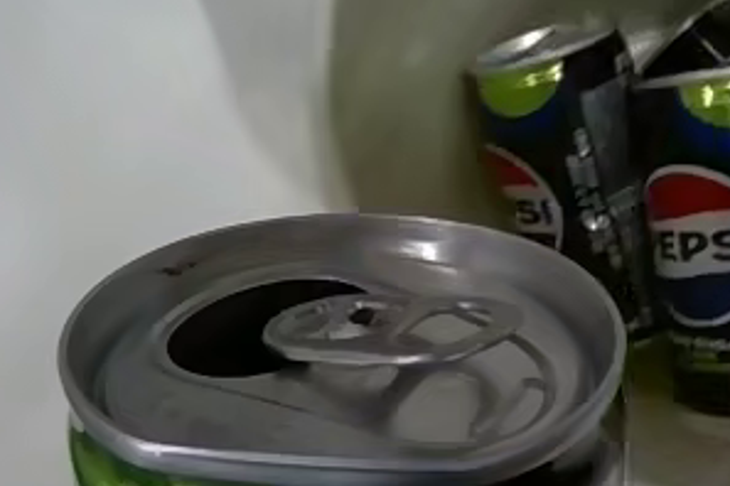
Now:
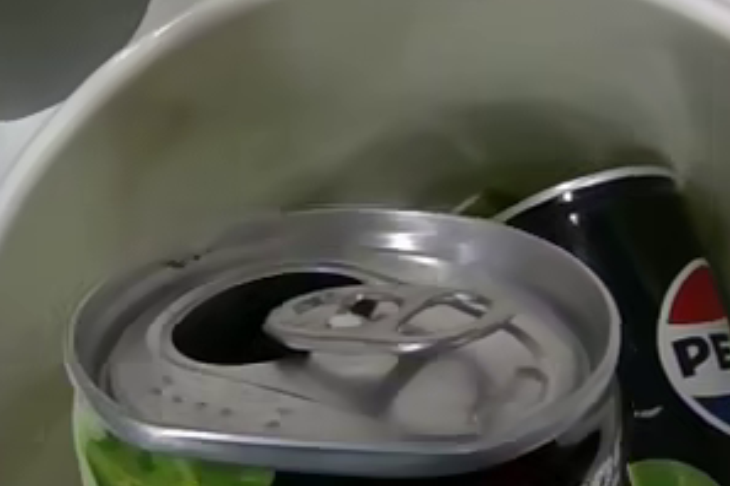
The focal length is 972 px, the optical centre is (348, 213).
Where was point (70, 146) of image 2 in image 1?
out of view
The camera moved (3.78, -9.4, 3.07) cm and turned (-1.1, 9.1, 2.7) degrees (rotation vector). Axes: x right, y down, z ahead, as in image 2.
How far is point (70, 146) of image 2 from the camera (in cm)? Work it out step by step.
Same point in image 1: out of view, so can't triangulate
Depth ≈ 20.6 cm
